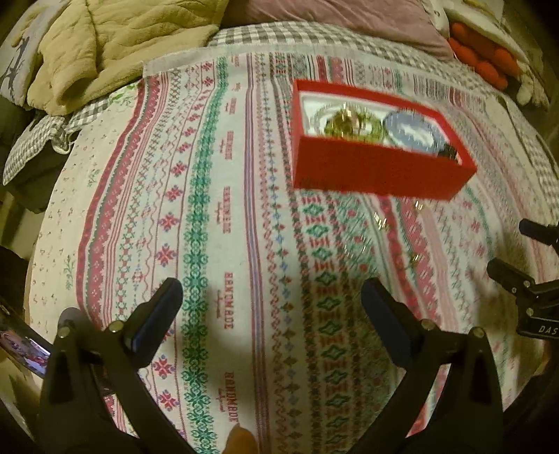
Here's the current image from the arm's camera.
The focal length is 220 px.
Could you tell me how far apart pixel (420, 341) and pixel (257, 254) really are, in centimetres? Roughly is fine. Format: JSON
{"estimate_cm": 12}
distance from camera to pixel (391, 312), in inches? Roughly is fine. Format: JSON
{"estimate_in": 3}
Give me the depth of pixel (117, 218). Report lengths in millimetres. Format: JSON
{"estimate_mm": 180}
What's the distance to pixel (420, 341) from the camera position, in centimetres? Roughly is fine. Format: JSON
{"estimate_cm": 6}
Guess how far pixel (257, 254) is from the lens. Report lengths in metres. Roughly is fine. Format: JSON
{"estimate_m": 0.15}
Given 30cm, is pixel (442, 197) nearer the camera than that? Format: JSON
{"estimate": true}
